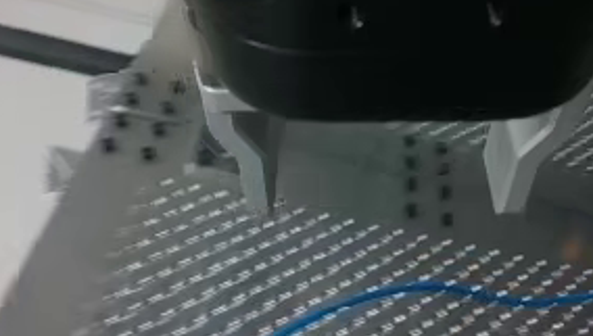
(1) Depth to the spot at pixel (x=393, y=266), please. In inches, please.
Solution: Roughly 18.1 inches from the viewpoint.
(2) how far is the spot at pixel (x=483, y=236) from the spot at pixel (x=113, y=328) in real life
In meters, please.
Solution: My estimate is 0.288 meters.
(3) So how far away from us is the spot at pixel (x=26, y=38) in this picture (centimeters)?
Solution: 61.8 centimeters, roughly.
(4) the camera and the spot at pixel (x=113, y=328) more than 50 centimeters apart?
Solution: No
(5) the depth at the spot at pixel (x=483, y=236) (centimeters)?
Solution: The depth is 50.2 centimeters.
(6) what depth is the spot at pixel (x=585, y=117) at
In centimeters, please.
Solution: Somewhere near 67.2 centimeters.
